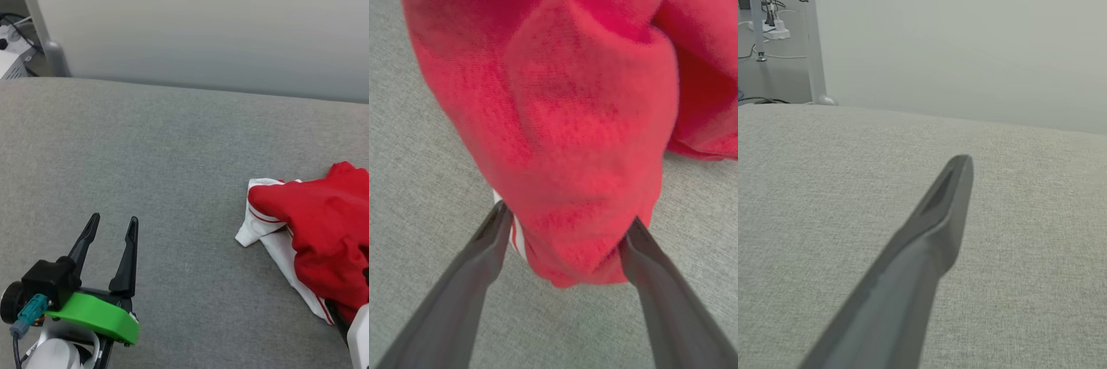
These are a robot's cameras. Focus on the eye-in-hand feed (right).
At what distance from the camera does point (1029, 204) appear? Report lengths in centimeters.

30.4 cm

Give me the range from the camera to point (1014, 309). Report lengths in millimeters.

231 mm

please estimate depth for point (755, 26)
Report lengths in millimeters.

1536 mm

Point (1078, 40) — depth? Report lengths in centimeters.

55.6 cm

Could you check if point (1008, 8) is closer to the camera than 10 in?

no

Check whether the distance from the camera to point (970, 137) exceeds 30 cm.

yes

